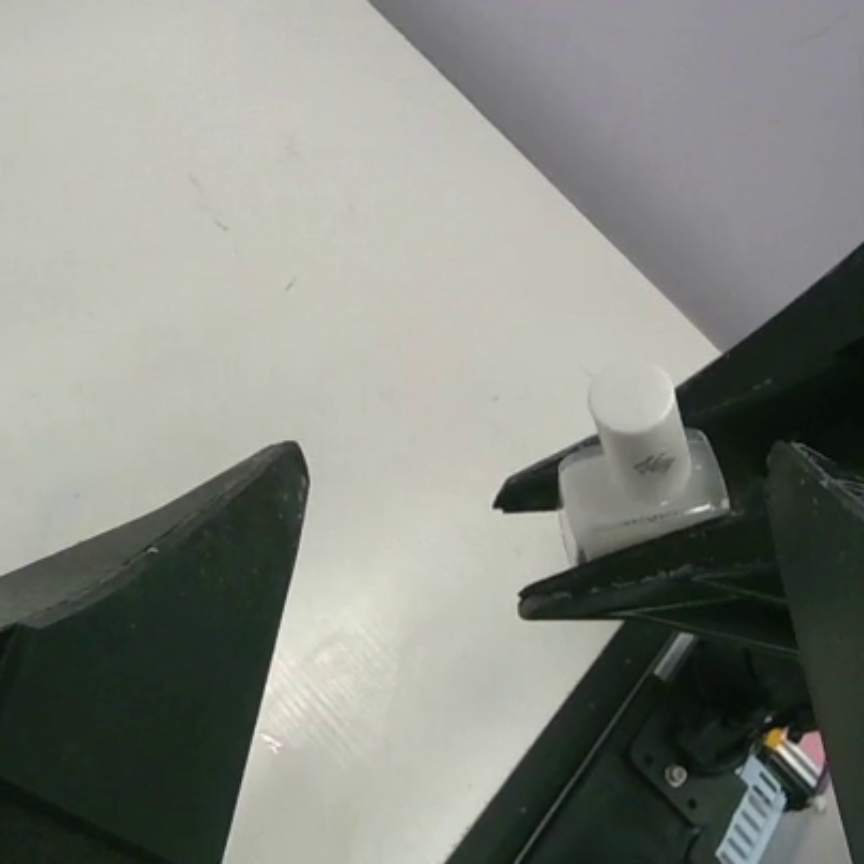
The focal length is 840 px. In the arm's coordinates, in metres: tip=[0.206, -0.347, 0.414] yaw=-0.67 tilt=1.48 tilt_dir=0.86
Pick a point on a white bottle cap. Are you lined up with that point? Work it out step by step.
White bottle cap: at (634, 405)
Going straight down, the gripper lands at: (243, 767)
Error right in the image ≈ 0.020 m
Error up in the image ≈ 0.016 m
Image right, in the arm's axes = (cos(yaw), sin(yaw)) = (cos(-0.67), sin(-0.67)) = (0.784, -0.621)
Image up, in the arm's axes = (-sin(yaw), cos(yaw)) = (0.621, 0.784)
Move = error right · image right + error up · image up = 0.020 · (0.784, -0.621) + 0.016 · (0.621, 0.784) = (0.026, 0.000) m
New position = tip + move = (0.206, -0.347) + (0.026, 0.000) = (0.232, -0.347) m
Distance to move = √(0.026² + 0.000²) = 0.026 m
Lined up (within 0.02 m)? 0.026 ≥ 0.02, so no
